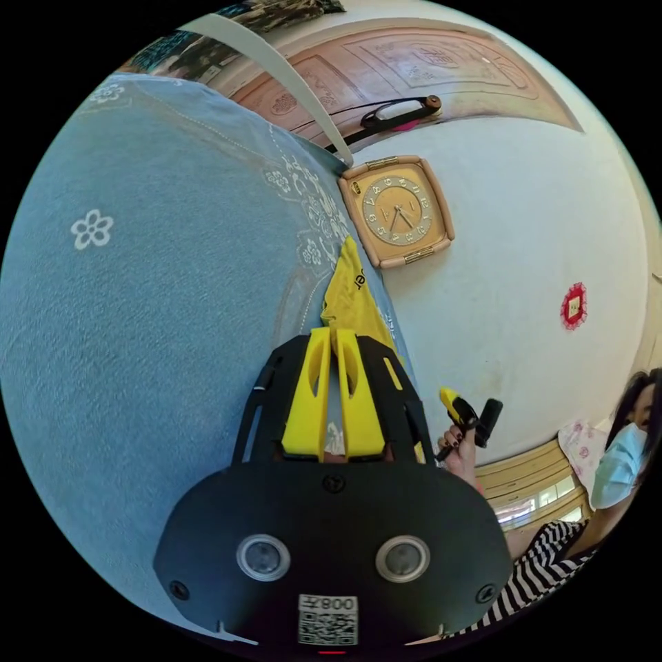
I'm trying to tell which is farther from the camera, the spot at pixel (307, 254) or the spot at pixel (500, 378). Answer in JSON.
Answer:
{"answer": "spot at pixel (500, 378)"}
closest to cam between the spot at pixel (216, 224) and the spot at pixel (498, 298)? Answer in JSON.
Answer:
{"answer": "spot at pixel (216, 224)"}
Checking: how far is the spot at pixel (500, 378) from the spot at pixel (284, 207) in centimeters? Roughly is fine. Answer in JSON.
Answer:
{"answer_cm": 153}
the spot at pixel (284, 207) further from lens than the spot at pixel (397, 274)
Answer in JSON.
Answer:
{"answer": false}
